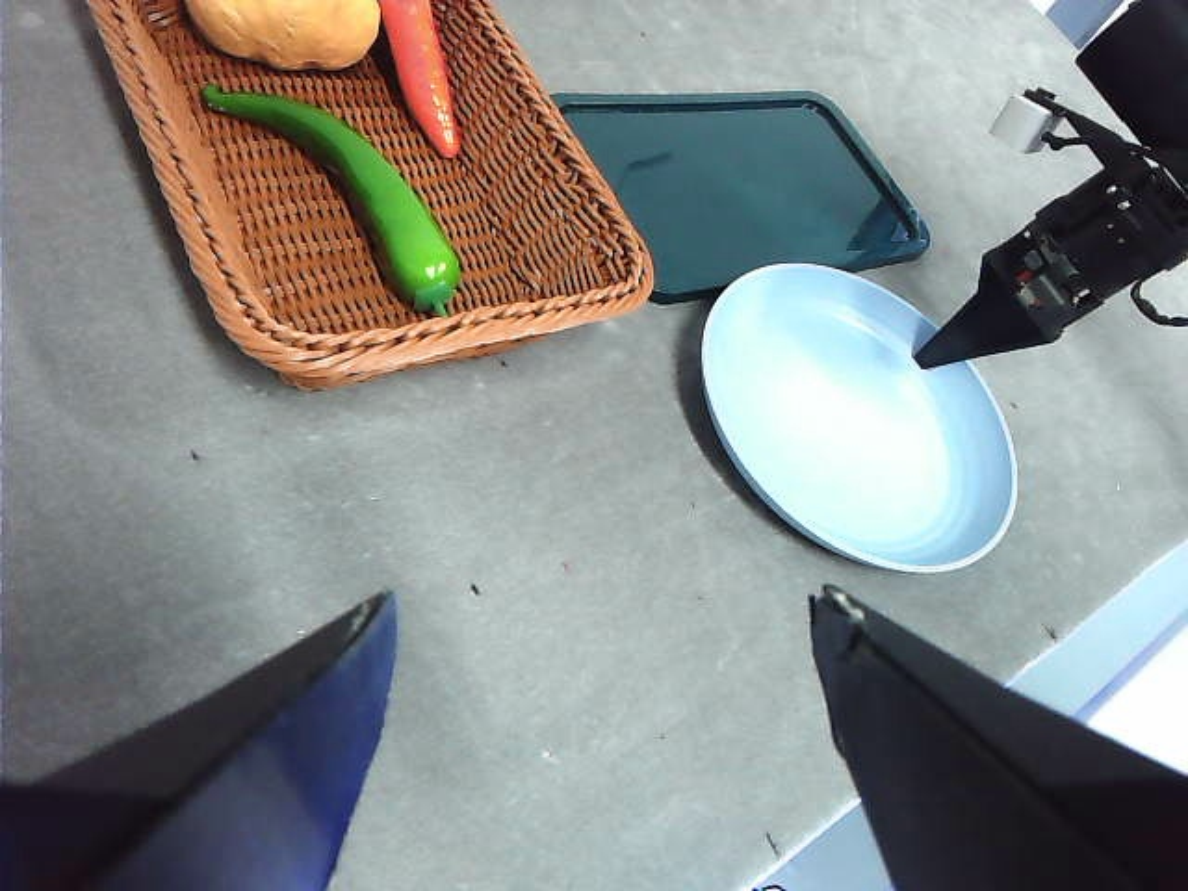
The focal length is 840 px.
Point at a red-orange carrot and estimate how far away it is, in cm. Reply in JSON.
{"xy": [426, 77], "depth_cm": 44.8}
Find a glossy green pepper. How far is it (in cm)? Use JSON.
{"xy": [355, 186], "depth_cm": 39.4}
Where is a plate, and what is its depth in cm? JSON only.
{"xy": [856, 429], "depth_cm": 48.3}
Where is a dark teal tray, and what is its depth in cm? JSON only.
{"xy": [743, 179], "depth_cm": 56.3}
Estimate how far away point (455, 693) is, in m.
0.325
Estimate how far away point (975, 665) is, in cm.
42.9
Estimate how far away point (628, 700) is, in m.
0.350
